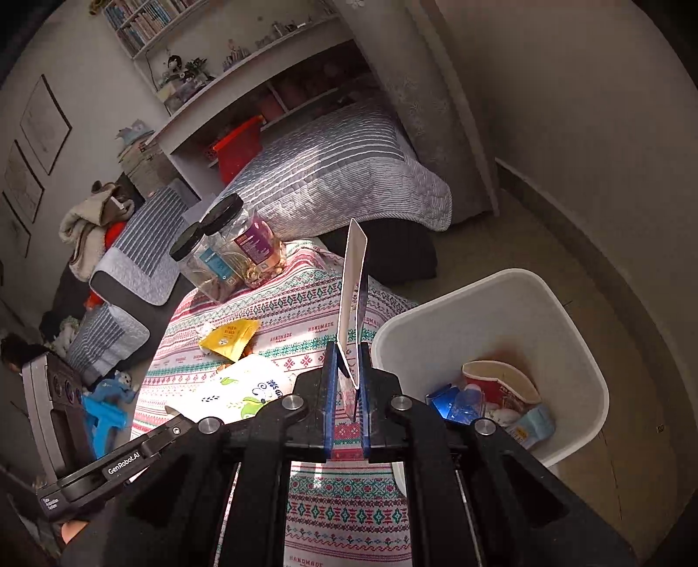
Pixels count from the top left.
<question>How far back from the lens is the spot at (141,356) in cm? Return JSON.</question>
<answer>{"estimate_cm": 101.9}</answer>
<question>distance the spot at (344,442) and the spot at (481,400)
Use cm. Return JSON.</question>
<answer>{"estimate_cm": 25.1}</answer>
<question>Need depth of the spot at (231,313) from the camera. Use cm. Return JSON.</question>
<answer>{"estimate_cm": 49.0}</answer>
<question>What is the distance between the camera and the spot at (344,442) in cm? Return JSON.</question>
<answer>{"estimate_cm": 24.9}</answer>
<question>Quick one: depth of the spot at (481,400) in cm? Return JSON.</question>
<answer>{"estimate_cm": 36.9}</answer>
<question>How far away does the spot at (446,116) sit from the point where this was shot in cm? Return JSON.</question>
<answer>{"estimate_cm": 48.5}</answer>
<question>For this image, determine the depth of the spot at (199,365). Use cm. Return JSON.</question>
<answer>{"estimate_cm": 44.4}</answer>
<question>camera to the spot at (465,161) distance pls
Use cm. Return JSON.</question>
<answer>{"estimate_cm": 55.4}</answer>
